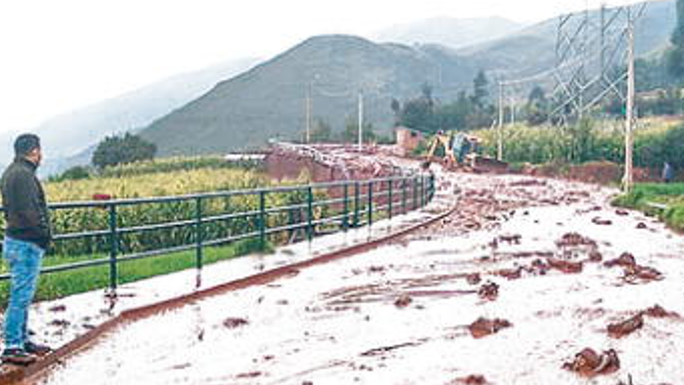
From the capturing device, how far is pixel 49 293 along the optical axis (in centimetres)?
1211

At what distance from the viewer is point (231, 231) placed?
74.6 ft

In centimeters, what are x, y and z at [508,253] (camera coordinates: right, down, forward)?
(296, 109, 1677)

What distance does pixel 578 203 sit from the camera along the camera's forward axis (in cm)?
3057

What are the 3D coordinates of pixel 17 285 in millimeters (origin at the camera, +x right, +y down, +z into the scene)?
(-2687, 776, 8279)

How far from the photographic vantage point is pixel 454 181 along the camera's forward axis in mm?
38979

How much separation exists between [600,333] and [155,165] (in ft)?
158

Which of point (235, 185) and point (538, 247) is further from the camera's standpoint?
point (235, 185)

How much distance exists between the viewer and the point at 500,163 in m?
48.3

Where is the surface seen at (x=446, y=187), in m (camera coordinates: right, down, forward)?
(3.94, -0.19, 35.78)

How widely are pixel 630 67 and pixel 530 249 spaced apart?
1917 cm

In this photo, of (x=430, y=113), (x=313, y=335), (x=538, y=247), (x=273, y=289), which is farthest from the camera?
(x=430, y=113)

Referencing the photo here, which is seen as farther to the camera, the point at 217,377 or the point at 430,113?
the point at 430,113

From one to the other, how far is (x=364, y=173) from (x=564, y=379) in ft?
93.3

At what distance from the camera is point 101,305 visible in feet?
36.5

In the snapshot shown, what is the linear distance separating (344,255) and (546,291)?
4.89m

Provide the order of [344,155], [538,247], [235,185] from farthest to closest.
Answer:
[344,155] → [235,185] → [538,247]

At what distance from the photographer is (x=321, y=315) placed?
10722 mm

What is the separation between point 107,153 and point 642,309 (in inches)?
2443

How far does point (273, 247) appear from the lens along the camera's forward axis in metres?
17.2

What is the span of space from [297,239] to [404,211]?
567 centimetres

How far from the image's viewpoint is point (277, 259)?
1530 cm

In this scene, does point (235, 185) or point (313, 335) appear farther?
point (235, 185)
